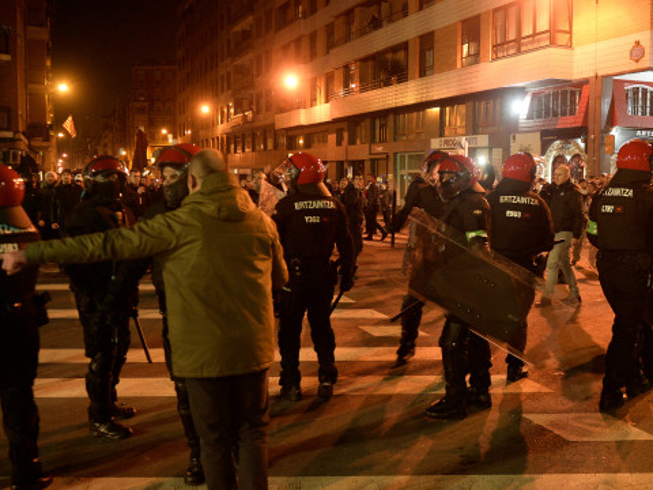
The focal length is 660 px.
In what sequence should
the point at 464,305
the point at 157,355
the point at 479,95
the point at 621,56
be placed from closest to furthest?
the point at 464,305 → the point at 157,355 → the point at 621,56 → the point at 479,95

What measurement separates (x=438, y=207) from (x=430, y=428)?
10.1 feet

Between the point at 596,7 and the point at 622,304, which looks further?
the point at 596,7

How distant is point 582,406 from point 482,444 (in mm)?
1275

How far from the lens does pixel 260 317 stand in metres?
3.30

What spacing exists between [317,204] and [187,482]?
245 centimetres

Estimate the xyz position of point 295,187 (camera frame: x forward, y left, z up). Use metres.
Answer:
(5.71, 0.26, 0.50)

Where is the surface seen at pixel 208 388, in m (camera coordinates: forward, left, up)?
(3.20, 0.56, -0.68)

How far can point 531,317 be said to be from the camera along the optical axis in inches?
205

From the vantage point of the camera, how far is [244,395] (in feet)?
10.7

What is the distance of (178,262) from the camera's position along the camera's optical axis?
3157 mm

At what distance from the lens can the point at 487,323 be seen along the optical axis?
5093 mm

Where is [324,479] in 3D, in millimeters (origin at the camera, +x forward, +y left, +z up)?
(4052, 11, -1430)

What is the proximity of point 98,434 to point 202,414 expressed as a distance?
1.96m

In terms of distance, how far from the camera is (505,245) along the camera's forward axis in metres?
5.81

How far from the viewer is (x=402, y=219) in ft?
24.6

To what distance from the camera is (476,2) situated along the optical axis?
1102 inches

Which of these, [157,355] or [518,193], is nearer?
[518,193]

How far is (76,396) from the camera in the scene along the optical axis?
5.79m

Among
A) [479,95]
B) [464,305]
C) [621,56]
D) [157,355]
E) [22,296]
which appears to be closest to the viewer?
[22,296]

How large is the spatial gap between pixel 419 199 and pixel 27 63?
43823 millimetres

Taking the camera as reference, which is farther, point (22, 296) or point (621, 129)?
point (621, 129)

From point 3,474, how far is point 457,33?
28.5 metres
